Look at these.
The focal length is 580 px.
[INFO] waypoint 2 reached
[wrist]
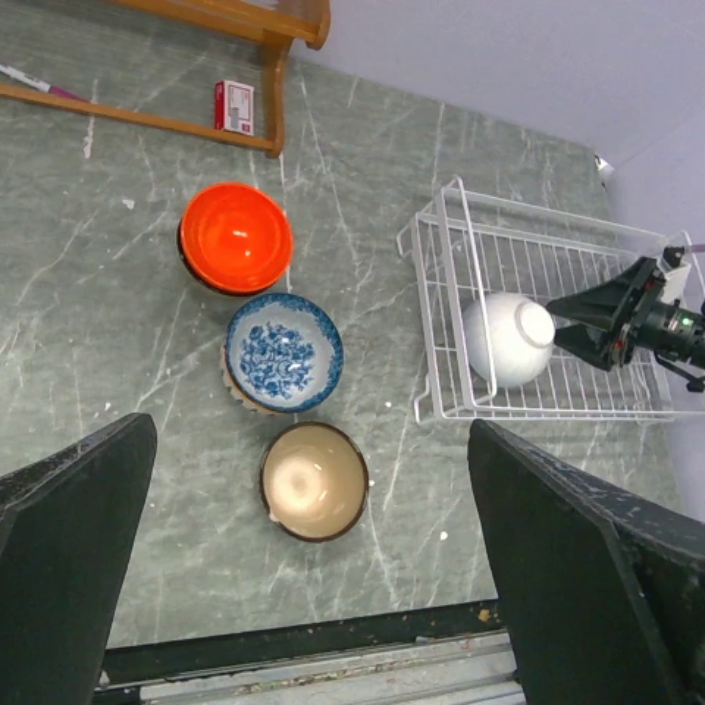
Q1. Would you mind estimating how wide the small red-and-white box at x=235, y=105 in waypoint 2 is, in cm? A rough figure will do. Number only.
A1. 5

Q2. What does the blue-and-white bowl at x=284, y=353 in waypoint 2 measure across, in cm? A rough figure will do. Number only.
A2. 12

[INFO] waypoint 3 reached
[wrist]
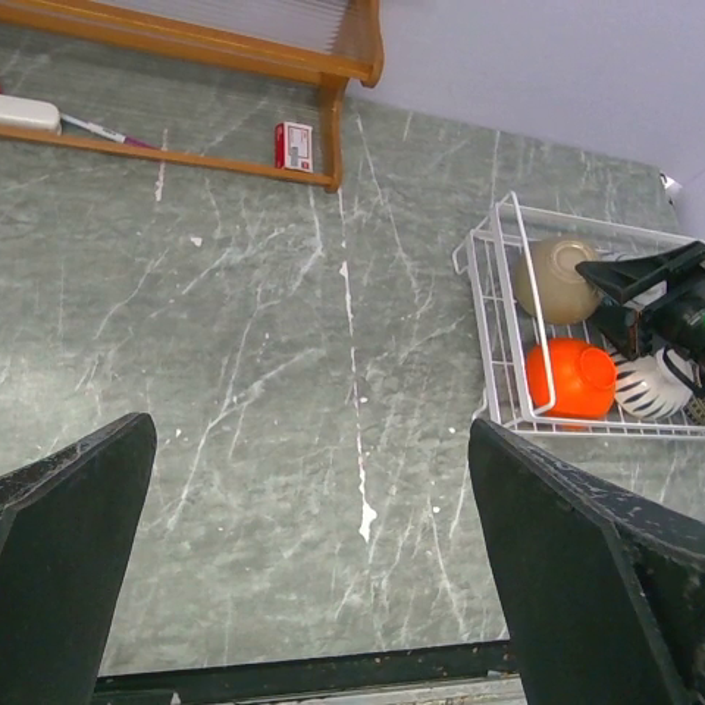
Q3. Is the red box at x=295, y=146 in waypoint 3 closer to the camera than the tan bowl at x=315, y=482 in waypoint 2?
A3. no

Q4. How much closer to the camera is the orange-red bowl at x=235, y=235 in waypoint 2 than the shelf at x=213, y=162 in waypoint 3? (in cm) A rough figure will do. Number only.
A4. 10

